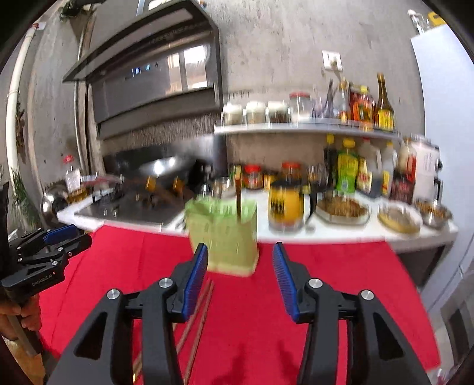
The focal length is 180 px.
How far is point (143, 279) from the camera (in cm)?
34.9
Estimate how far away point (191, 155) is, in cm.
87.6
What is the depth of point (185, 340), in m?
0.221
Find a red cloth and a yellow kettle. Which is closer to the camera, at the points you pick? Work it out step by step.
Red cloth: at (251, 342), depth ≈ 21.8 cm
Yellow kettle: at (285, 195), depth ≈ 45.1 cm
Comparison: 21.8 < 45.1
Answer: red cloth
